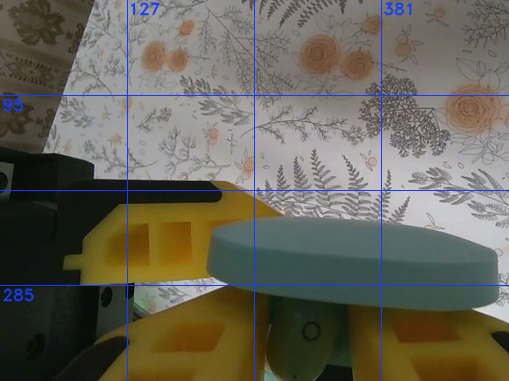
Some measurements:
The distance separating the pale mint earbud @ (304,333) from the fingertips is 1.1 centimetres.
